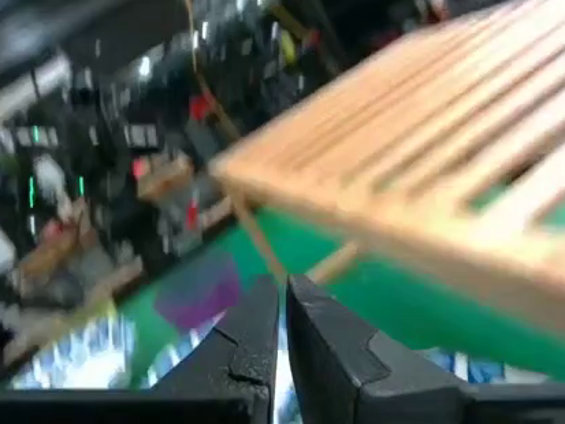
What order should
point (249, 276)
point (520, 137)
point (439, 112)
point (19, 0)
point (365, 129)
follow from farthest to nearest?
point (19, 0) > point (249, 276) > point (365, 129) > point (439, 112) > point (520, 137)

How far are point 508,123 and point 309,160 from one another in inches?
4.36

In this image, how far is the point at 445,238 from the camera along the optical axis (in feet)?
0.431

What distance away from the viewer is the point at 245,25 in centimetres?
371.2

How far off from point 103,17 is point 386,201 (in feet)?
12.164

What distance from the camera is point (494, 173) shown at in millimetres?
150

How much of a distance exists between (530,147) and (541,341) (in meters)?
0.192

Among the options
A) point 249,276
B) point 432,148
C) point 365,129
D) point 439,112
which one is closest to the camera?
point 432,148

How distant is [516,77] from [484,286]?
0.134 metres

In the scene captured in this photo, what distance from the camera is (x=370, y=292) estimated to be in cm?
42.2

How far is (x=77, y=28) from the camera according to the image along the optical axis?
3.189 metres

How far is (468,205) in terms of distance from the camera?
14.1cm

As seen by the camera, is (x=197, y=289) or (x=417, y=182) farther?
(x=197, y=289)

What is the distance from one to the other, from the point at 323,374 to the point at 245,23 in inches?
156.67

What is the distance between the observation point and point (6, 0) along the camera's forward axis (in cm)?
294.4

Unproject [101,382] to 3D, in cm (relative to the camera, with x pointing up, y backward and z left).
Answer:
(-19.8, -49.6, 21.0)

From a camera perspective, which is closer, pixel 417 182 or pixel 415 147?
pixel 417 182

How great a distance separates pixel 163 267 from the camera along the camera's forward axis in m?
0.741

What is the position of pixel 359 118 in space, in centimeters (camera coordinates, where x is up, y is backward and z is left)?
(5.9, -28.7, -4.8)

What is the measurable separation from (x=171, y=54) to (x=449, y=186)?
365.9cm

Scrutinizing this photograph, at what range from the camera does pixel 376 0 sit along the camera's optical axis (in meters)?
3.884

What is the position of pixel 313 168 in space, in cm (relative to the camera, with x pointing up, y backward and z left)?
(2.3, -24.5, -1.7)

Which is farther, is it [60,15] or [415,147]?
[60,15]
